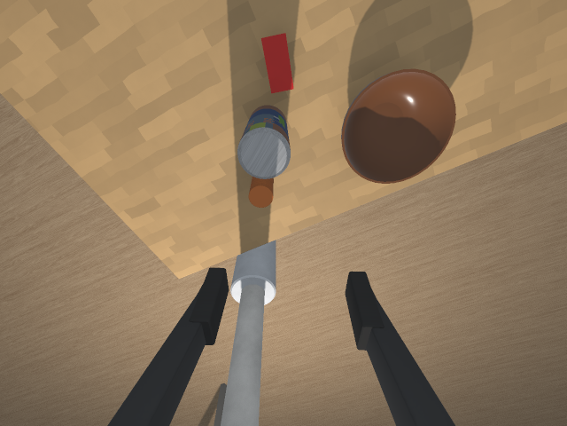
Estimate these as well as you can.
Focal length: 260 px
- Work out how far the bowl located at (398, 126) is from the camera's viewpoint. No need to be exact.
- ~375 millimetres.
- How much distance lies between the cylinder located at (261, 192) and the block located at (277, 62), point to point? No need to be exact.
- ~162 millimetres.
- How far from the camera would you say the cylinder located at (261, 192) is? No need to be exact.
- ~362 millimetres.
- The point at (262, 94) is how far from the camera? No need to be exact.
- ~353 millimetres.
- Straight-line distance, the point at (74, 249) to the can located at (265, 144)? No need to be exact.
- ~1474 millimetres.
